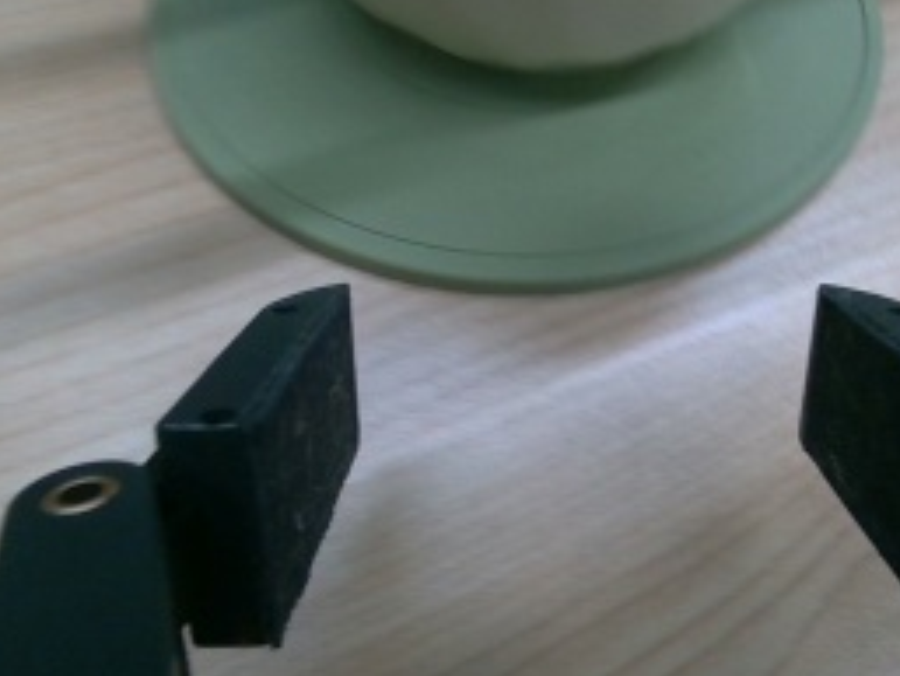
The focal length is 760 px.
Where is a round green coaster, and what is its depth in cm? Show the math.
Position in the image: (467, 176)
Edge pixels: (156, 67), (861, 123)
Apparent span = √((861 - 156)² + (123 - 67)²) = 707 px
Actual span ≈ 14.2 cm
Distance = focal length · actual span / apparent span = 760 · 14.2 / 707 = 15.3 cm
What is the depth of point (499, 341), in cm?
12.8
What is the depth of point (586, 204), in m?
0.14
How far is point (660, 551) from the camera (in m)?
0.11
